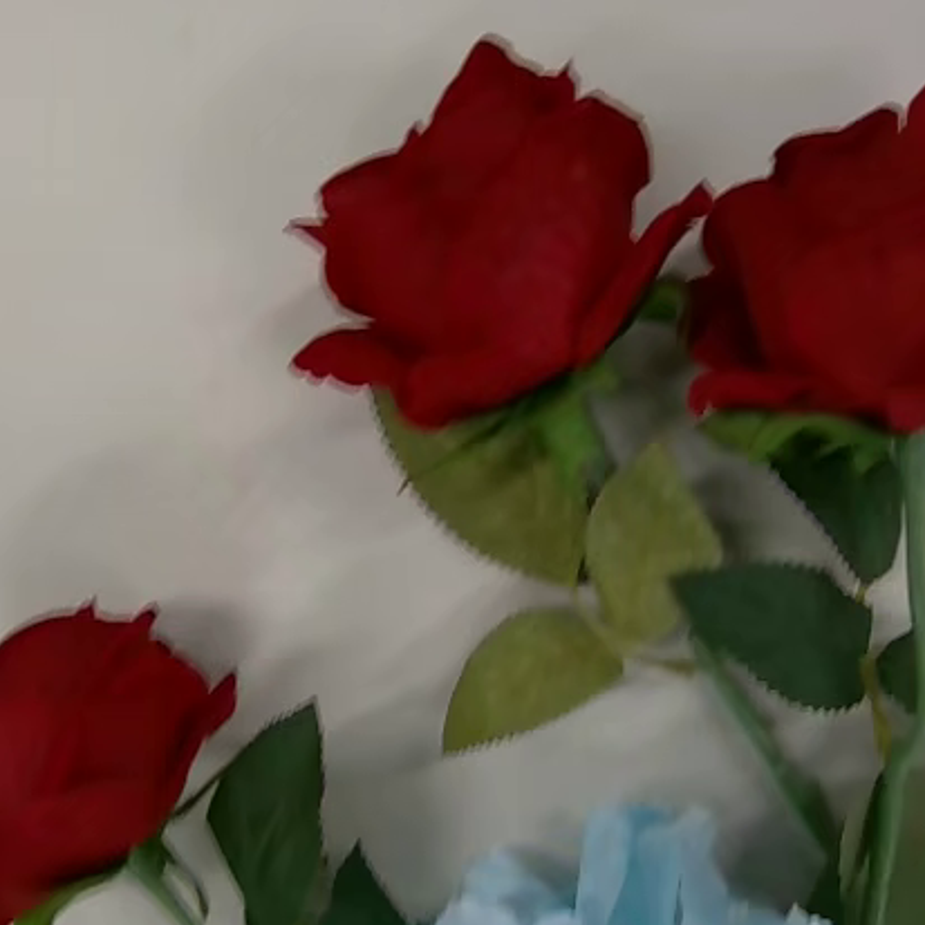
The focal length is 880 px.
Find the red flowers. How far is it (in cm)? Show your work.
Pixel: (482, 243)
Endpoints: (344, 382), (622, 112)
Apparent size = √((622 - 344)² + (382 - 112)²) = 388 px
True size ≈ 7.4 cm
Depth = focal length · true size / apparent size = 880 · 7.4 / 388 = 16.8 cm
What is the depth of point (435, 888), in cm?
25.9
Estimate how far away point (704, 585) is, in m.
0.208
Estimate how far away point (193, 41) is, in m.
0.220
